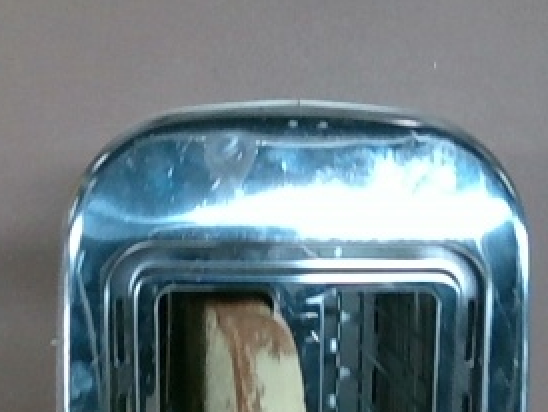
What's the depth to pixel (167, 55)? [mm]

The distance from the camera to pixel (167, 55) is 415mm.

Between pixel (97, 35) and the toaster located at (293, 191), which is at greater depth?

From the camera's viewpoint, the farther of pixel (97, 35) and the toaster located at (293, 191) is pixel (97, 35).

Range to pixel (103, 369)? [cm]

Pixel (103, 369) sits 24.0cm from the camera.

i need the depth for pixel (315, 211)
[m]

Measured from the camera, pixel (315, 211) is 0.241m away.

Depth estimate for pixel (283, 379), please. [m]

From the lens, pixel (283, 379) is about 0.206m away.

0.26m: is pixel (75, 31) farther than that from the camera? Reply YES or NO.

YES

